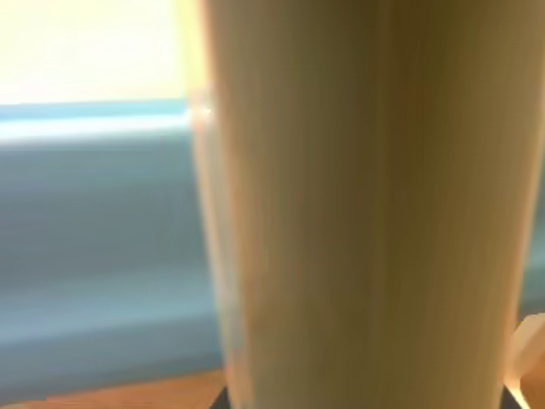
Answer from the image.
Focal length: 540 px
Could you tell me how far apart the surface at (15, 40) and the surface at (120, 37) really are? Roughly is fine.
3 inches
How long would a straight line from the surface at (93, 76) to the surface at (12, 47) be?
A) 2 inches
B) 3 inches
A) 2 inches
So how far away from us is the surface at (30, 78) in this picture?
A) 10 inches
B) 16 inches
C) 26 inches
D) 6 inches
B) 16 inches
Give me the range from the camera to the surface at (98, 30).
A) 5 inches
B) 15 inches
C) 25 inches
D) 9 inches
B) 15 inches
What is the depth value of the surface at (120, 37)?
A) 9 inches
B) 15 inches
B) 15 inches
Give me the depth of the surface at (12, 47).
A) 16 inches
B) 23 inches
A) 16 inches
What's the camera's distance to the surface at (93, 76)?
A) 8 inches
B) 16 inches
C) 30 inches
B) 16 inches
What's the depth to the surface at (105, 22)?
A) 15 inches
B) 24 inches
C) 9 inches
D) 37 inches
A) 15 inches
